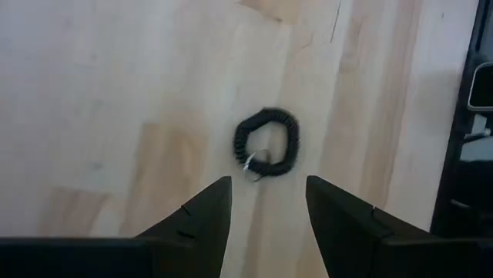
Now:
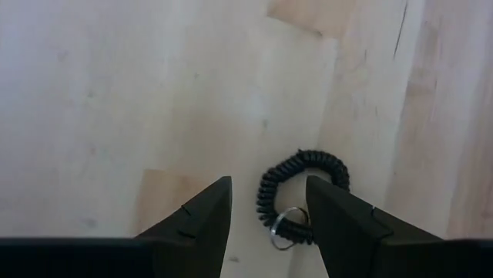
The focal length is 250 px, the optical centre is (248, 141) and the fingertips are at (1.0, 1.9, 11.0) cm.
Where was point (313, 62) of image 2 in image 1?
[273, 41]
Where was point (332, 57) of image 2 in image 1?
[287, 39]
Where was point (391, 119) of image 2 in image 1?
[328, 87]
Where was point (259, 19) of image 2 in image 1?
[234, 7]
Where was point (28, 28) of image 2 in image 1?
out of view
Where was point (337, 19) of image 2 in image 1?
[291, 10]
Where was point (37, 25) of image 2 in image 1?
out of view
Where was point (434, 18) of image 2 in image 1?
[358, 14]
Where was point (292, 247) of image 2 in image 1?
[260, 179]
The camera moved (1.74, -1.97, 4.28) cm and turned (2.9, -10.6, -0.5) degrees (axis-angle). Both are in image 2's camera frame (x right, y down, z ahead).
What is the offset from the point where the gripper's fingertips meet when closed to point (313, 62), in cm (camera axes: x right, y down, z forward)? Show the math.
In image 1: (273, 41)
Lens distortion: small, but the parallax is too slight for a reliable depth
Depth: about 13.7 cm
Right of the camera = (x - centre x) * depth / focal length = (313 - 248) * 13.7 / 250 = 3.6 cm
Down from the camera = (y - centre y) * depth / focal length = (62 - 141) * 13.7 / 250 = -4.3 cm
Offset = (right, down, depth) - fingertips = (3.6, -4.3, 13.7) - (1.0, 1.9, 11.0) = (2.6, -6.2, 2.7) cm
If I closed now, would that point be between the fingertips? no
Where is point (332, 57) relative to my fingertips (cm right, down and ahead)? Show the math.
In image 1: (287, 39)
Lens distortion: small
Without the rotation = (287, 39) rotated by (-2.9, 10.6, 0.5) degrees = (336, 50)
Disparity in y = 50 - 57 = -7 px, too small to triangulate
Depth: about 13.8 cm
Right of the camera = (x - centre x) * depth / focal length = (332 - 248) * 13.8 / 250 = 4.6 cm
Down from the camera = (y - centre y) * depth / focal length = (57 - 141) * 13.8 / 250 = -4.6 cm
Offset = (right, down, depth) - fingertips = (4.6, -4.6, 13.8) - (1.0, 1.9, 11.0) = (3.6, -6.5, 2.8) cm
If I closed now, would that point be between the fingertips? no
